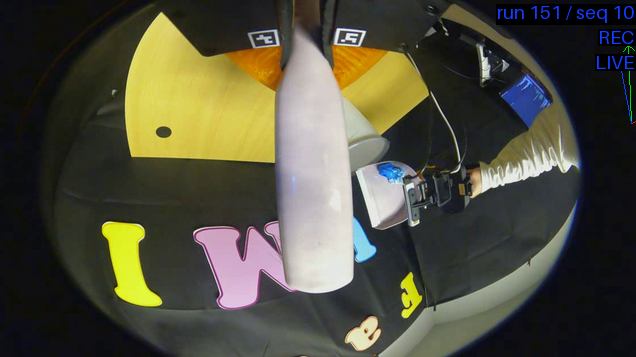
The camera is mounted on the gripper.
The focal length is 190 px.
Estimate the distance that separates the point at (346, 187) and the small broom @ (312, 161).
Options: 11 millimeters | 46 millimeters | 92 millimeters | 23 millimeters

23 millimeters

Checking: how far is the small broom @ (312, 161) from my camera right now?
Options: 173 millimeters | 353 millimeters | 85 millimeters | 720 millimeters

85 millimeters

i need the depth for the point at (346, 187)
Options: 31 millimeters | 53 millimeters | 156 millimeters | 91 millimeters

91 millimeters

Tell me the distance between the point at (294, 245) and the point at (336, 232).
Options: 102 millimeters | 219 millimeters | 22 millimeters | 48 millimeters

22 millimeters

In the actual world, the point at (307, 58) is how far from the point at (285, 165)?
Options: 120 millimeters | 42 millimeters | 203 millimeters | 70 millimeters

70 millimeters

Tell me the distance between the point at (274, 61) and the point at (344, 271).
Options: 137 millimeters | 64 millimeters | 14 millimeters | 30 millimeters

137 millimeters

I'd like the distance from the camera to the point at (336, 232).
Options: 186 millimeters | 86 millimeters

86 millimeters

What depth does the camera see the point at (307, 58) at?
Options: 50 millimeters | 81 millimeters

81 millimeters

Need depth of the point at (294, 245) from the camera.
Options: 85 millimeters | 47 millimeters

85 millimeters

